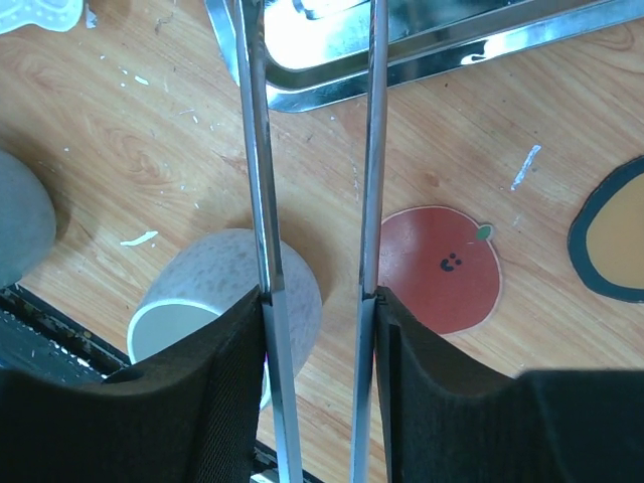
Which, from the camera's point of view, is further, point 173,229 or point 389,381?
point 173,229

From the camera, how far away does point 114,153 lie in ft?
0.92

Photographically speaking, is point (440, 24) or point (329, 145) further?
point (329, 145)

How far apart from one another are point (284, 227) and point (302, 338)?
75 mm

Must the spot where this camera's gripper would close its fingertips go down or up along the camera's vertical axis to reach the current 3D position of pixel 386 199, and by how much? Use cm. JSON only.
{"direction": "up", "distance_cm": 4.2}

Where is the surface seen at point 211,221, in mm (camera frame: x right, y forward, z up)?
(-71, 283, 13)

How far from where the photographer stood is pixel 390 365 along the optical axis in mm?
92

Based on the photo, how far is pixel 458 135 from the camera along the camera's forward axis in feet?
0.72

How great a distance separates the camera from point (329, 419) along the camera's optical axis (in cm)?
33.0

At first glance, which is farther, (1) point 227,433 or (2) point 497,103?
(2) point 497,103

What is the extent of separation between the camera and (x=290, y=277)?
0.756ft

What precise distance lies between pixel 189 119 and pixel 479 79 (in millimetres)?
163

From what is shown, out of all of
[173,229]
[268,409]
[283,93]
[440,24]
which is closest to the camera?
[440,24]

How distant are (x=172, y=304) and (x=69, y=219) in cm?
16.1

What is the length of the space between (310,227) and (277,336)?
14.1 cm

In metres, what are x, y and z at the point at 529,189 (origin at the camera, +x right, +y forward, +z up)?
(0.109, 0.222, 0.027)

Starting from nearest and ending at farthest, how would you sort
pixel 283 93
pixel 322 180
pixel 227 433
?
pixel 227 433 → pixel 283 93 → pixel 322 180

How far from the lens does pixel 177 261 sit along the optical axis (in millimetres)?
227

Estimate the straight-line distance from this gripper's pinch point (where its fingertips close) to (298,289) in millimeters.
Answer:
83

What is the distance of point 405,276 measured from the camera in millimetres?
262

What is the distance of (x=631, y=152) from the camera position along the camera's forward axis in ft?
0.66

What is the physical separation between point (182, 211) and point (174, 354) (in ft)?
0.69

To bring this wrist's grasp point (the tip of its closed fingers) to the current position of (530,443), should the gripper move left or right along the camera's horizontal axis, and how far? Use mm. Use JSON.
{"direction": "right", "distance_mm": 16}

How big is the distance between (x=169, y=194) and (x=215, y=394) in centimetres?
22.8

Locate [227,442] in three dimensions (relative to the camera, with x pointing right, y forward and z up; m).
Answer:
(-0.018, 0.086, -0.040)

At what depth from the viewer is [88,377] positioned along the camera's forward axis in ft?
1.26

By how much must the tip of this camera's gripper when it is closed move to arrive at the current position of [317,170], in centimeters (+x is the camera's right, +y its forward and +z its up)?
(-0.3, 10.0, 5.9)
